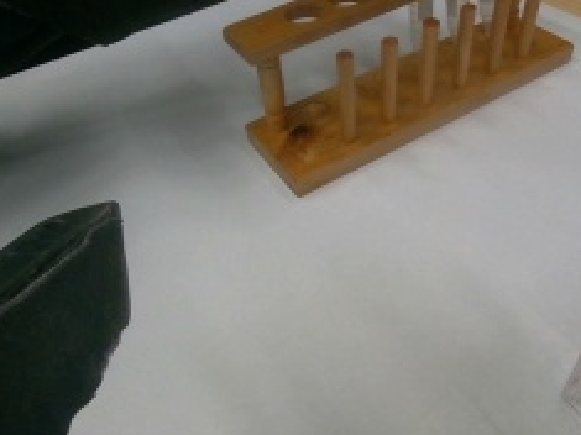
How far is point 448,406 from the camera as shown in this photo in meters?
0.226

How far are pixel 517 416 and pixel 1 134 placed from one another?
383 mm

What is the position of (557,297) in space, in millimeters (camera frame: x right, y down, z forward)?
(130, 39, 253)

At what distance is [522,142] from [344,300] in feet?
0.532

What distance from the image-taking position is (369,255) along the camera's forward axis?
286 mm

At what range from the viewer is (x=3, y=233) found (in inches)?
13.01

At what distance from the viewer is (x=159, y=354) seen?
0.860 ft

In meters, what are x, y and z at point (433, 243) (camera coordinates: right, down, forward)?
(0.078, 0.014, 0.286)

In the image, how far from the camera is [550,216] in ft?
0.945

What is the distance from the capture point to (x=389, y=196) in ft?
1.028

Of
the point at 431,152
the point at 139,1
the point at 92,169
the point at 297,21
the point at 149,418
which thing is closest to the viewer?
the point at 149,418

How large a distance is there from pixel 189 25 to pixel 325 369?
14.23 inches

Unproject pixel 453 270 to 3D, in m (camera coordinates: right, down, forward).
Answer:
(0.085, 0.027, 0.273)

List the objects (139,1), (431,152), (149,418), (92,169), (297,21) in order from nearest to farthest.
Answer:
(149,418) < (139,1) < (297,21) < (431,152) < (92,169)

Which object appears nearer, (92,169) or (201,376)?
(201,376)

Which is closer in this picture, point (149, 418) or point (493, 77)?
point (149, 418)

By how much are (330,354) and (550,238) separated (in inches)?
5.28

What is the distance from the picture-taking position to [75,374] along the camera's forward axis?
0.076m

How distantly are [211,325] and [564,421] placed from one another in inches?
6.44

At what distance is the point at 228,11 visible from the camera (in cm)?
50.2

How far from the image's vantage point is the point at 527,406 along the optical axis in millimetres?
221

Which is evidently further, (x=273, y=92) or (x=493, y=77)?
(x=493, y=77)

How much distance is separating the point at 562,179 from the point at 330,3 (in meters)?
0.171
